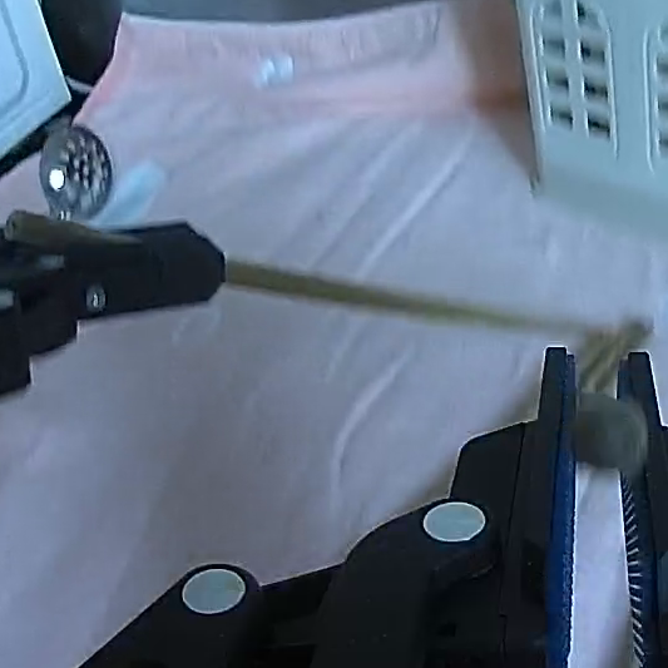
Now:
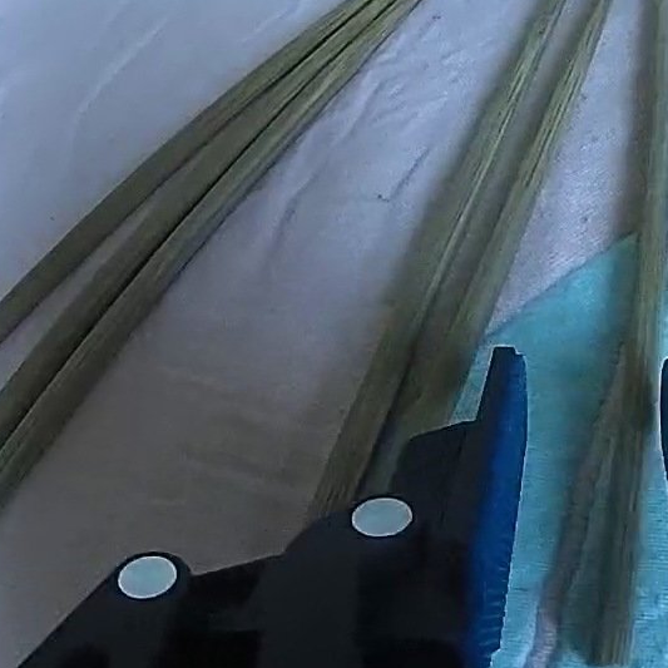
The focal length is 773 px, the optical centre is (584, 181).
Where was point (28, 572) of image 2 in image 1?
out of view
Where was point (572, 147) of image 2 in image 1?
out of view
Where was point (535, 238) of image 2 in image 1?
out of view
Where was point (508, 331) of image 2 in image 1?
out of view
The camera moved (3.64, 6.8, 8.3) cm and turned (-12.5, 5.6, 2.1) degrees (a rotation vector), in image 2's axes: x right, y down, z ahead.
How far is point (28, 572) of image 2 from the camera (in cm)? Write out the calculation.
Same point in image 1: out of view, so can't triangulate
Depth by eye ≈ 11.0 cm
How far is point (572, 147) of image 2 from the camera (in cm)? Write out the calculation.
Same point in image 1: out of view, so can't triangulate
Depth by eye ≈ 18.7 cm
